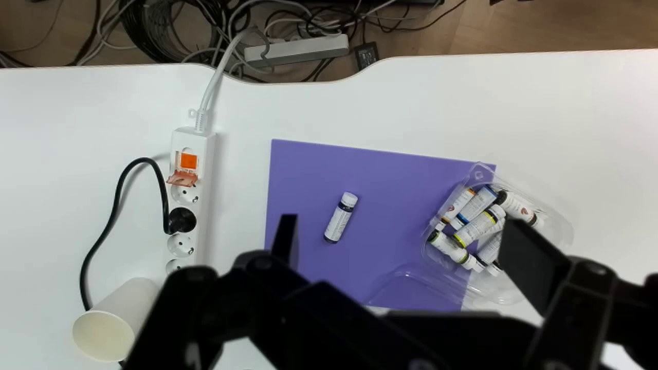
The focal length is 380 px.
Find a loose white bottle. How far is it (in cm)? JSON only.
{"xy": [341, 218], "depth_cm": 53.9}
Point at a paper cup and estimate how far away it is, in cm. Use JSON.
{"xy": [103, 334], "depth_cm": 51.0}
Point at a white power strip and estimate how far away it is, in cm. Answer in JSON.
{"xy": [205, 149], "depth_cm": 51.9}
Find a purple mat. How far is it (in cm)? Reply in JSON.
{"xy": [313, 169], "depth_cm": 54.7}
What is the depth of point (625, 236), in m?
0.576
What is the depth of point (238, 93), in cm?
52.4
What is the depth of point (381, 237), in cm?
57.9
